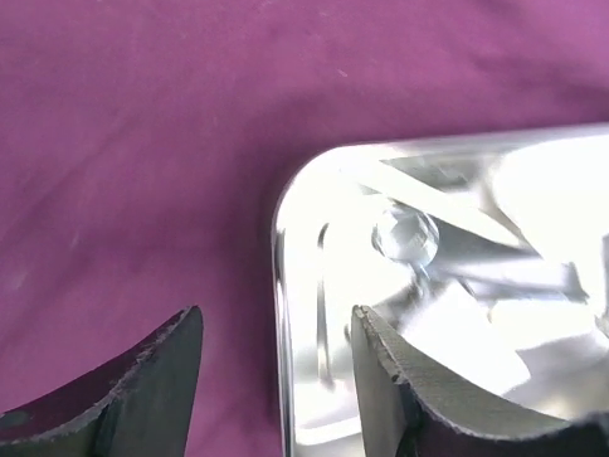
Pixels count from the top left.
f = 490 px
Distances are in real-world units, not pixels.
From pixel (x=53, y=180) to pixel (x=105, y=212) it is 2.1 centimetres.
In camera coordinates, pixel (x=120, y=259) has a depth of 19.2 centimetres.
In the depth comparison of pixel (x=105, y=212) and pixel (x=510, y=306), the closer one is pixel (x=105, y=212).
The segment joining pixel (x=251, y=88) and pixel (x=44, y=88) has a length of 7.3 centimetres.
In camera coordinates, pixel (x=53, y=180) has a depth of 17.6 centimetres.
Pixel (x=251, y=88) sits 19.3 centimetres from the camera.
